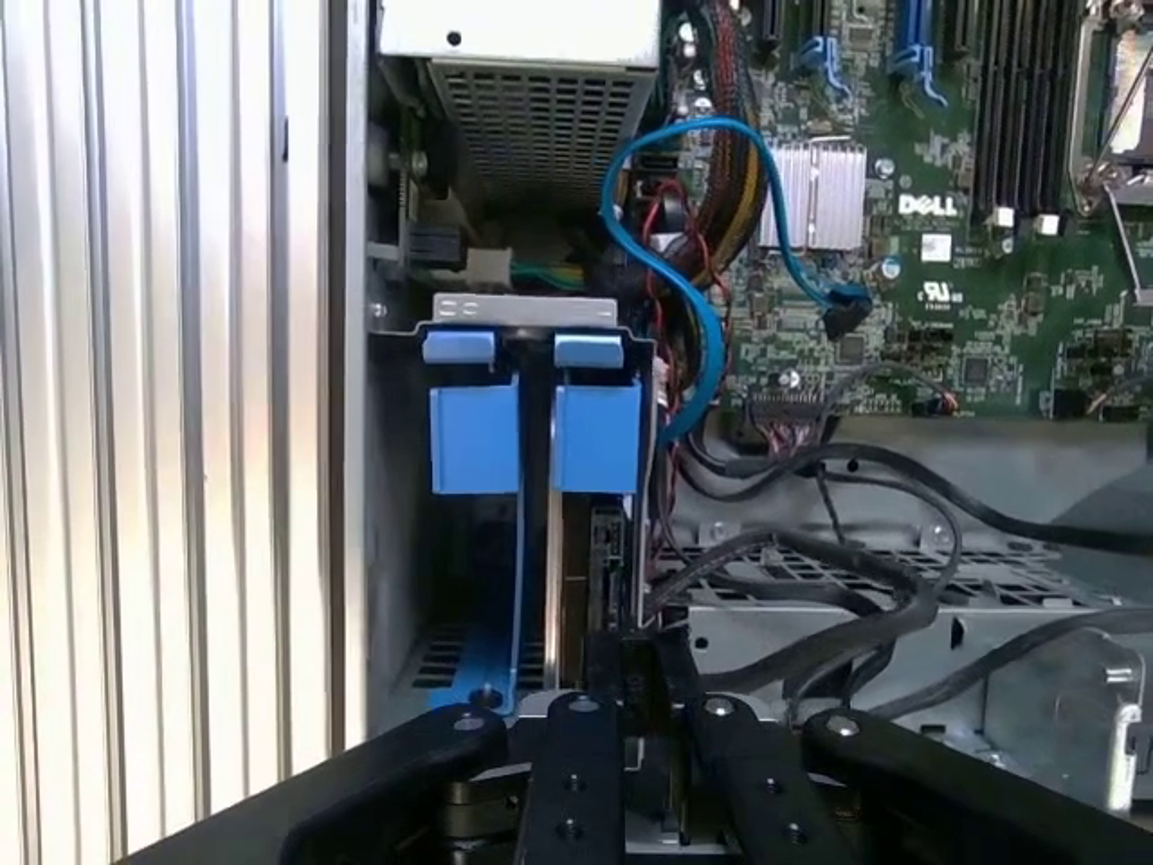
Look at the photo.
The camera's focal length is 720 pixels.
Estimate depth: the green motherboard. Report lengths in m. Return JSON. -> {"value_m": 0.316}
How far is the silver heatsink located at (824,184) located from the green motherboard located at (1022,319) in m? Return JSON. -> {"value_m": 0.111}
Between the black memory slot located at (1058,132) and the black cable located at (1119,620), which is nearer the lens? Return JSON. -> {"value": "black cable"}
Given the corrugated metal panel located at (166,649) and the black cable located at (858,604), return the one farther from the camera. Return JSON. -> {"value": "corrugated metal panel"}
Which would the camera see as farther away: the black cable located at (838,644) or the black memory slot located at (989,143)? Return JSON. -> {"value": "black memory slot"}
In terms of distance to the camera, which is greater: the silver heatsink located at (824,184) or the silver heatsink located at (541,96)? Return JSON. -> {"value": "silver heatsink located at (824,184)"}
